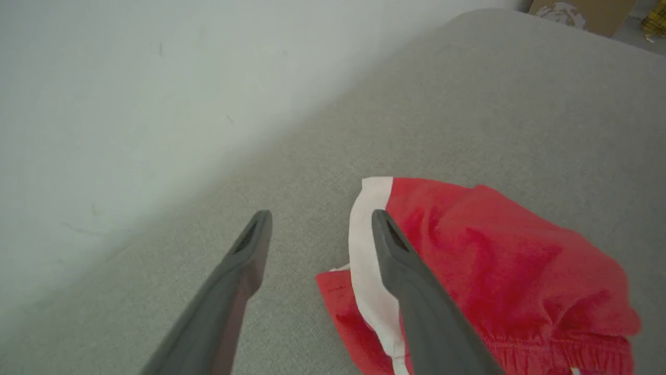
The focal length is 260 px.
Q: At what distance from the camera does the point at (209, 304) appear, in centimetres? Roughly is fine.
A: 6 centimetres
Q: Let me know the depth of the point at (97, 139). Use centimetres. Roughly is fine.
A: 30 centimetres
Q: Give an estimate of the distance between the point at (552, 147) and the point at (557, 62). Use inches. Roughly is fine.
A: 8 inches
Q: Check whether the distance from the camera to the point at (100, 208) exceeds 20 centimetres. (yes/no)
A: Yes
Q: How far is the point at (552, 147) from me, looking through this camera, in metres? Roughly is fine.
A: 0.27 metres
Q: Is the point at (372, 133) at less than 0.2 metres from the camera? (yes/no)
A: No
